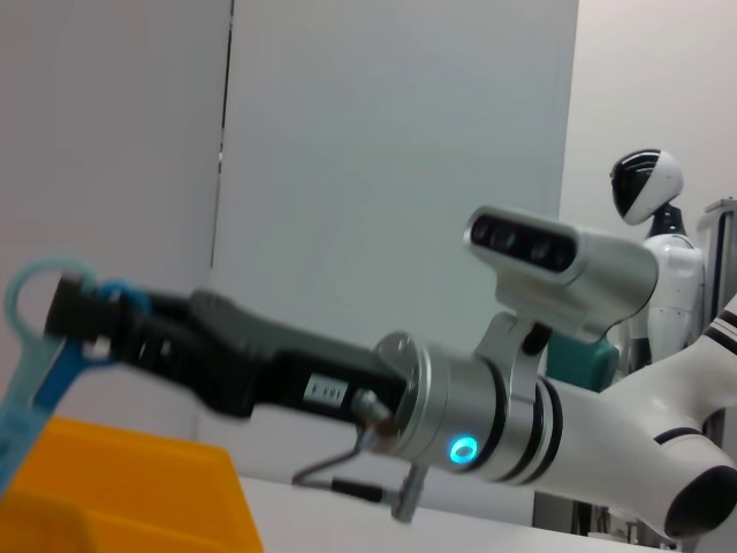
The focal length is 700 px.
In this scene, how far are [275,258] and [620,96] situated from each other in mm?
2007

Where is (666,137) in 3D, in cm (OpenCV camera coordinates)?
(104.4, -48.5, 242.0)

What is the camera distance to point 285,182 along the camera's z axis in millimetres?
822

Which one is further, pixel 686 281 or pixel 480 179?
pixel 686 281

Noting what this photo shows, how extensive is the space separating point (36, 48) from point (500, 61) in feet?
1.51

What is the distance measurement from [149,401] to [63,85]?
13.00 inches

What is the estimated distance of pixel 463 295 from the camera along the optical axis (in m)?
0.77

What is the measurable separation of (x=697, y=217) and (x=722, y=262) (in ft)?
2.08

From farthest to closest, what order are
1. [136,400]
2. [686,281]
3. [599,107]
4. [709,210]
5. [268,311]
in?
[599,107]
[709,210]
[686,281]
[268,311]
[136,400]

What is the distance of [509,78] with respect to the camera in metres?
0.76

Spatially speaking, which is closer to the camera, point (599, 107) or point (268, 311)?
point (268, 311)

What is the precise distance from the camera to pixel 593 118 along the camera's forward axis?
247.7 centimetres

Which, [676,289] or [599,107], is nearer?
[676,289]

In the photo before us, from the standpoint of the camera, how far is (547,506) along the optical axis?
2160 millimetres

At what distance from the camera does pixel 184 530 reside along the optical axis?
1.555 ft

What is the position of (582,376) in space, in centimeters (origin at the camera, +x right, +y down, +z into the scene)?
(47.5, 20.8, 151.3)

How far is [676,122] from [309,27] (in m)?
1.97

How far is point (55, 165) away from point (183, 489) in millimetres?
283

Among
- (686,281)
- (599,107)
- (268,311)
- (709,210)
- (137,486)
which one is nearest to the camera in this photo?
(137,486)

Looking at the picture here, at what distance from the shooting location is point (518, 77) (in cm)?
76.0

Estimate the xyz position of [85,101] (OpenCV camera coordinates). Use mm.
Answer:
(-234, -152, 604)

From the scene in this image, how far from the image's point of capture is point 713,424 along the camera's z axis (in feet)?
5.95

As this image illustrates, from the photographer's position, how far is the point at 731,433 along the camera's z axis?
178.5 cm
